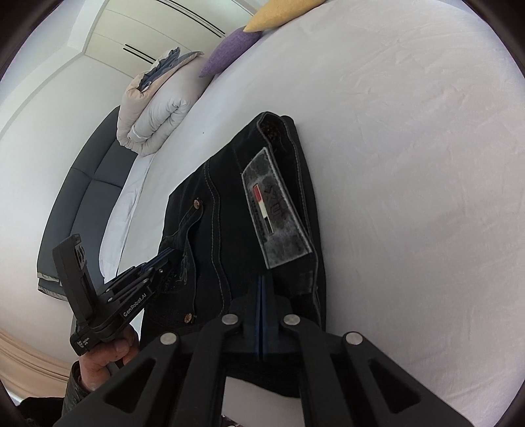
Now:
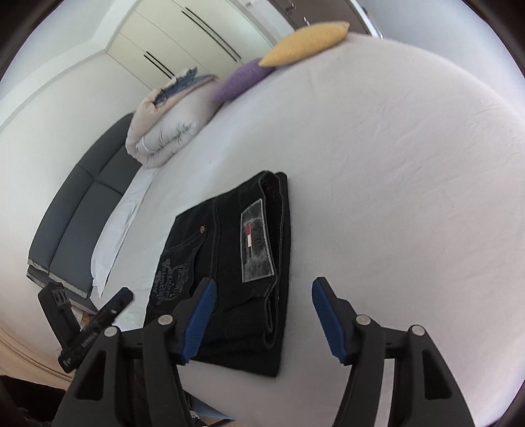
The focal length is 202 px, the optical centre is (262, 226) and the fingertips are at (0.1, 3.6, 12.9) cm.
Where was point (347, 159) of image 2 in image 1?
[370, 91]
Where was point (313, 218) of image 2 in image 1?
[340, 165]
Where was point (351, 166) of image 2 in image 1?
[377, 98]
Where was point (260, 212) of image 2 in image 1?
[269, 165]
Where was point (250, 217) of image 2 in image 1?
[255, 176]
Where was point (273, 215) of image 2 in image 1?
[286, 171]
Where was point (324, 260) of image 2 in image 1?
[367, 221]
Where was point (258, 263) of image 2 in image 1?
[284, 240]
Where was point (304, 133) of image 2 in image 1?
[307, 77]
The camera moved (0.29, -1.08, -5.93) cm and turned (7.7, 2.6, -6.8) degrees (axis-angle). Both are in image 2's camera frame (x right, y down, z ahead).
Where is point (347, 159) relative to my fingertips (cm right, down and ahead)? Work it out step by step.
Same point in image 1: (370, 91)
Lens distortion: too large to triangulate
Depth ~ 20.6 cm
Right of the camera ~ 9.7 cm
Down from the camera ~ -7.6 cm
Offset = (right, down, depth) - fingertips = (9.7, -7.6, 20.6) - (0.1, 3.6, 12.9) = (9.6, -11.2, 7.7) cm
Between the fingers? no
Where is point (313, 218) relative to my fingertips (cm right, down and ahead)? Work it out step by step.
Same point in image 1: (340, 165)
Lens distortion: too large to triangulate
Depth ~ 19.8 cm
Right of the camera = (x - centre x) * depth / focal length = (313 - 262) * 19.8 / 202 = 5.0 cm
Down from the camera = (y - centre y) * depth / focal length = (218 - 226) * 19.8 / 202 = -0.8 cm
Offset = (right, down, depth) - fingertips = (5.0, -0.8, 19.8) - (0.1, 3.6, 12.9) = (4.9, -4.4, 6.9) cm
Between the fingers? no
